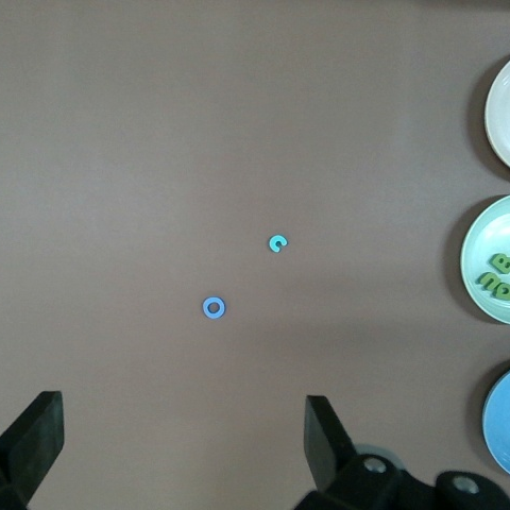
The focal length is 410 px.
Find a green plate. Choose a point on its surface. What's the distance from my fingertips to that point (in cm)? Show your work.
Where the fingertips would meet: pixel (184, 415), depth ~ 16.4 cm
Green plate: pixel (508, 234), depth ~ 61.4 cm
Ahead = object depth - fingertip depth = 61.4 - 16.4 = 45.0 cm
Right of the fingertips ~ 45.8 cm
Down from the fingertips ~ -10.0 cm
Distance = sqrt(ahead**2 + right**2 + down**2) = sqrt(45.0**2 + 45.8**2 + (-10.0)**2) = 65.0 cm
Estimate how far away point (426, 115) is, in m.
0.61
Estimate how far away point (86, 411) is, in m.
0.64
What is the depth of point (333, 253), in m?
0.62
